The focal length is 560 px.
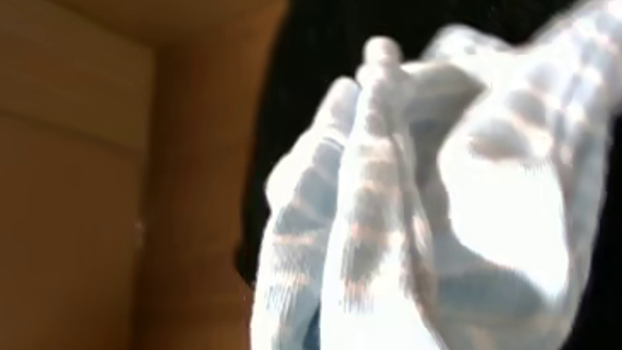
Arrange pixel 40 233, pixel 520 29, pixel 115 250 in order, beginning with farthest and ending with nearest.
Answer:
pixel 115 250, pixel 40 233, pixel 520 29

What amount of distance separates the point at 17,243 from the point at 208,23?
0.25 metres

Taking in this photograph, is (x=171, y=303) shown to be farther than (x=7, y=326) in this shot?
Yes

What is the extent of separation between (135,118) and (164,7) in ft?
0.37

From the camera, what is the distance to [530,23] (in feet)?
0.68

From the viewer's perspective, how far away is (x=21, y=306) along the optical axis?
1.498 feet

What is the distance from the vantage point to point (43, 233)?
48.1 cm

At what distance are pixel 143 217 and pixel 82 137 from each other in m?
0.09

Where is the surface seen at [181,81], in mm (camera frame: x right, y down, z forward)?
(-125, -91, 556)

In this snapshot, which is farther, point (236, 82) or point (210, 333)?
point (236, 82)

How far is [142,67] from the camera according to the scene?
578 millimetres

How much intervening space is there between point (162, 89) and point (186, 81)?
1.38 inches

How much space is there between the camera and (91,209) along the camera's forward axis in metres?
0.52

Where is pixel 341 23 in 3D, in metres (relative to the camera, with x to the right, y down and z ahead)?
(0.015, -0.071, 0.261)

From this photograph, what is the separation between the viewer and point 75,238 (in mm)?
500

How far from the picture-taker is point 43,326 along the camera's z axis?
46.5 cm

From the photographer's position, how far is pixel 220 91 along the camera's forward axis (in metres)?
0.52
